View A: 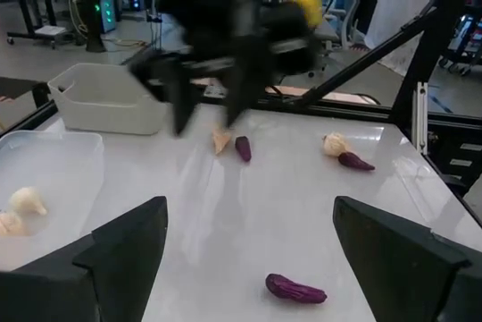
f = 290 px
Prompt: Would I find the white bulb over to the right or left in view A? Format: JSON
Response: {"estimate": "right"}

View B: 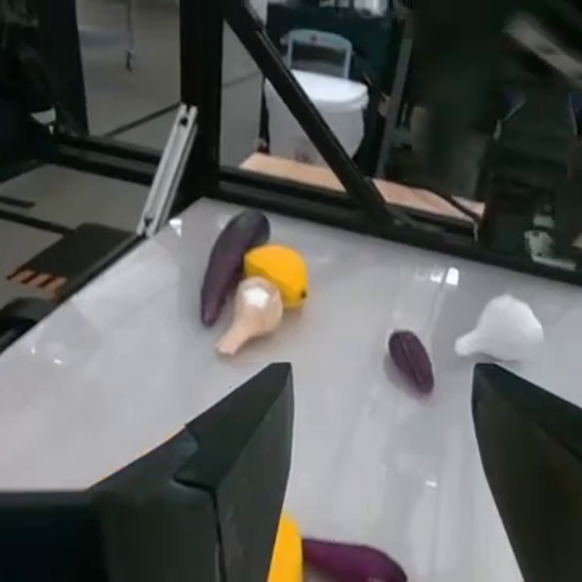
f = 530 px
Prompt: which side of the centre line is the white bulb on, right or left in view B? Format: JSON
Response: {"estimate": "right"}

